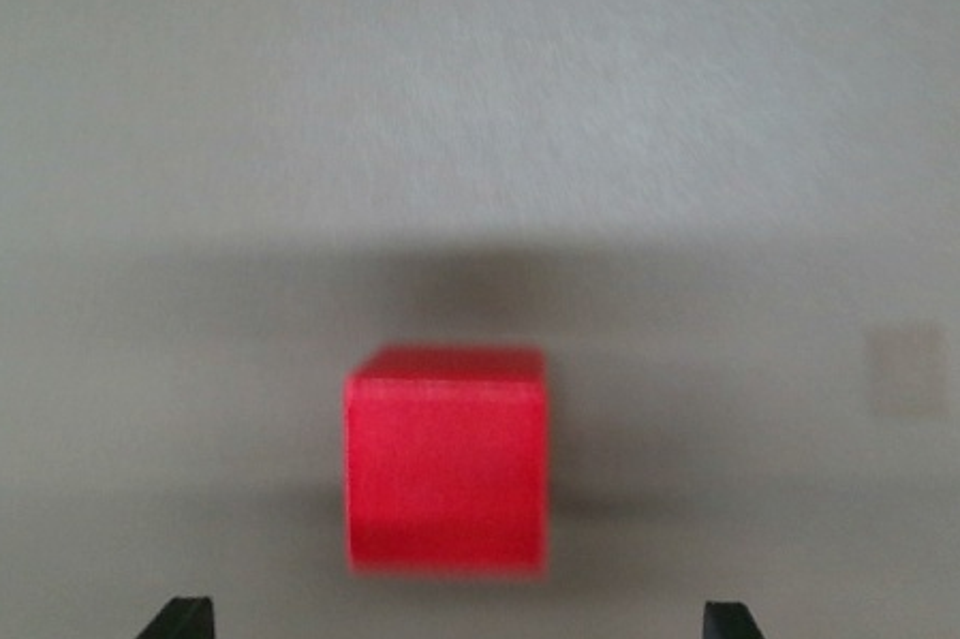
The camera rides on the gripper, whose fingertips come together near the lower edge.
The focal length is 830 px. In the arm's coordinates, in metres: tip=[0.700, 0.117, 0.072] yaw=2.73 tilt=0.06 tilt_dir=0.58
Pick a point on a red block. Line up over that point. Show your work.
Red block: at (443, 419)
Where the gripper would land: (472, 561)
Error right in the image ≈ -0.005 m
Error up in the image ≈ 0.034 m
Image right, in the arm's axes = (cos(yaw), sin(yaw)) = (cos(2.73), sin(2.73)) = (-0.916, 0.400)
Image up, in the arm's axes = (-sin(yaw), cos(yaw)) = (-0.400, -0.916)
Move = error right × image right + error up × image up = -0.005 × (-0.916, 0.400) + 0.034 × (-0.400, -0.916) = (-0.009, -0.033) m
New position = tip + move = (0.700, 0.117) + (-0.009, -0.033) = (0.691, 0.084) m
Distance to move = √((-0.009)² + (-0.033)²) = 0.034 m
Lined up before moving (within 0.02 m)? 0.034 ≥ 0.02, so no
